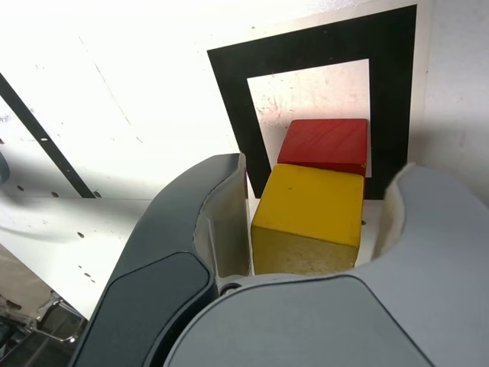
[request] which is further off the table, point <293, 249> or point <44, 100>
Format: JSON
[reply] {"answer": "point <293, 249>"}
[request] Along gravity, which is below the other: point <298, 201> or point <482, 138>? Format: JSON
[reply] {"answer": "point <482, 138>"}
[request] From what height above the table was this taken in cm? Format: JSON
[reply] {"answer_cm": 15.1}
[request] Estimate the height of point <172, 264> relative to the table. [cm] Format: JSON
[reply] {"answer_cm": 11.8}
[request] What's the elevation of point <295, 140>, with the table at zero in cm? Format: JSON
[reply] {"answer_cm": 2.1}
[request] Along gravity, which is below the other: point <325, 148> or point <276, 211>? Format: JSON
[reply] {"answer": "point <325, 148>"}
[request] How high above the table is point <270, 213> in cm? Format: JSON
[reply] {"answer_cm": 7.0}
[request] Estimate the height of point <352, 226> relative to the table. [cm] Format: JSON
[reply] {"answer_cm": 7.0}
